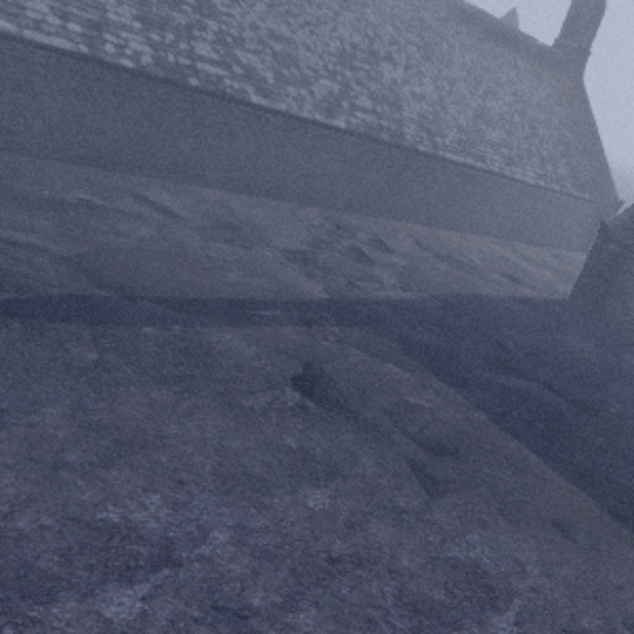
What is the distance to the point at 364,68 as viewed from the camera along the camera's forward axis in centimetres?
2918

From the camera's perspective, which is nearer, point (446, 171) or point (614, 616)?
point (614, 616)

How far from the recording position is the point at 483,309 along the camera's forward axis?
21.7 meters

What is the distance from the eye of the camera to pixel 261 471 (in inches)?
402

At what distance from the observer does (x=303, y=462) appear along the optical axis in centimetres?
1071

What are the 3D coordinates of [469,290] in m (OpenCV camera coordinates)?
(5.32, -0.87, 23.24)

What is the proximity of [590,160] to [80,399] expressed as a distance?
1389 inches

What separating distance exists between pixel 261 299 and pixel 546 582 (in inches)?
390

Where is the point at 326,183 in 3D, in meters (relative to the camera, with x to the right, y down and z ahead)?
(0.61, -4.95, 27.96)

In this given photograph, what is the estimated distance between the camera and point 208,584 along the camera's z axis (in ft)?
25.6

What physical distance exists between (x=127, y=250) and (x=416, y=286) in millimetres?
8738

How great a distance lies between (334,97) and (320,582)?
2232 cm

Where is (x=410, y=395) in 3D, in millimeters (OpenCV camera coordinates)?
(2004, 1681, 14109)

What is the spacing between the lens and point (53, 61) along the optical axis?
21726 millimetres

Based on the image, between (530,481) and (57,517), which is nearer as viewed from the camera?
(57,517)

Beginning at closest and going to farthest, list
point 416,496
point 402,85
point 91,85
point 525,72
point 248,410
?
1. point 416,496
2. point 248,410
3. point 91,85
4. point 402,85
5. point 525,72

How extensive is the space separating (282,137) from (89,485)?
1916 cm

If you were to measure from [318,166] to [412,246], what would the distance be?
15.1ft

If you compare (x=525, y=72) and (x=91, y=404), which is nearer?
(x=91, y=404)

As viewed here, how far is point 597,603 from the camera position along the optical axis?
9.01 m

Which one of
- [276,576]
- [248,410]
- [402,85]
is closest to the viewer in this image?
[276,576]

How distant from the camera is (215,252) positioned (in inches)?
746

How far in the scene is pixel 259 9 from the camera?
26.9 meters
